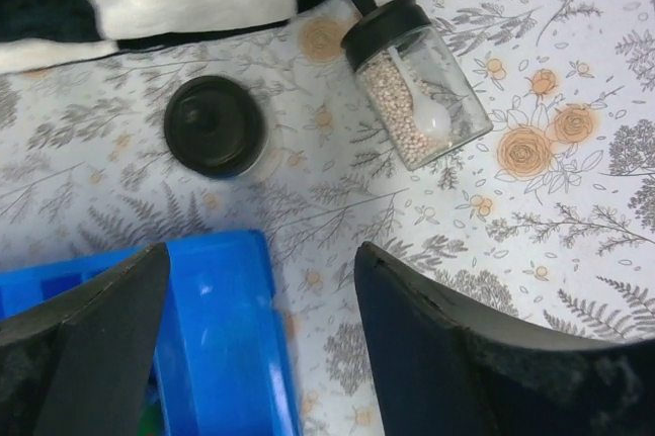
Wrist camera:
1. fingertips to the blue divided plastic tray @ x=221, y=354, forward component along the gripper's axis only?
Close to 50 mm.
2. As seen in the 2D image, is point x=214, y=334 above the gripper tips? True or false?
False.
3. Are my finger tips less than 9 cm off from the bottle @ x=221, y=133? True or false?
False
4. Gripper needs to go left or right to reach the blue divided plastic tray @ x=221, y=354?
That's left.
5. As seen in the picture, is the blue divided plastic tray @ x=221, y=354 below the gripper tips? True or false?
True.
